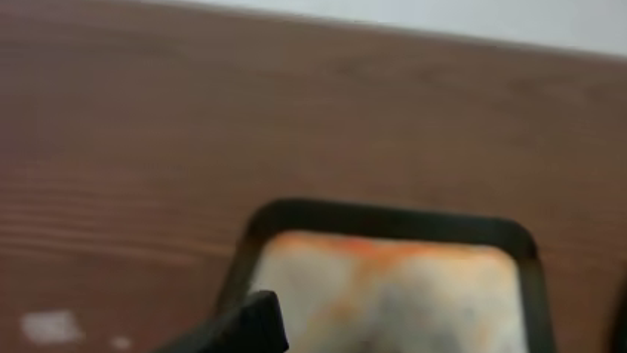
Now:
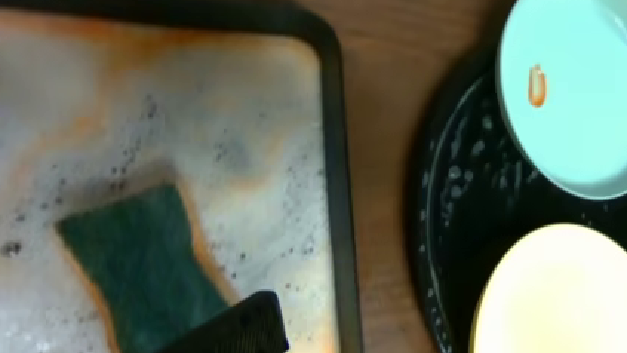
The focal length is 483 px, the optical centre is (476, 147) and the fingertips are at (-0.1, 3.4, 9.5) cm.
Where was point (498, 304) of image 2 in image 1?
out of view
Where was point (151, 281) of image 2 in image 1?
out of view
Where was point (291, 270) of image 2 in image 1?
out of view
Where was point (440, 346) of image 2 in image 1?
out of view
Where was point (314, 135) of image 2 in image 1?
[517, 332]
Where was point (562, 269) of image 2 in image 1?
out of view
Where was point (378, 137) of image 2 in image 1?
[576, 341]
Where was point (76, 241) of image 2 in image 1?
out of view
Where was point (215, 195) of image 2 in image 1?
out of view
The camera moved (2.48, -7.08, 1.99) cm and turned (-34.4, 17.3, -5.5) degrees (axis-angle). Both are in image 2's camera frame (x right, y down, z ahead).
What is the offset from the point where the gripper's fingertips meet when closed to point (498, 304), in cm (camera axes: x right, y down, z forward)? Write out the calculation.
Match in image 1: out of view, so can't triangulate
Depth ≈ 30.9 cm
Right of the camera = (x - centre x) × depth / focal length = (498 - 476) × 30.9 / 483 = 1.4 cm
Down from the camera = (y - centre y) × depth / focal length = (304 - 147) × 30.9 / 483 = 10.0 cm
Offset = (right, down, depth) - fingertips = (1.4, 10.0, 30.9) - (-0.1, 3.4, 9.5) = (1.5, 6.6, 21.4) cm
Between the fingers? no
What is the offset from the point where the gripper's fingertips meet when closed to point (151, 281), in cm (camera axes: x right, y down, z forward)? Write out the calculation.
Match in image 1: out of view, so can't triangulate
Depth ≈ 21.9 cm
Right of the camera ≈ -14.9 cm
Down from the camera ≈ 6.1 cm
Offset = (right, down, depth) - fingertips = (-14.9, 6.1, 21.9) - (-0.1, 3.4, 9.5) = (-14.8, 2.7, 12.4) cm
Between the fingers? no
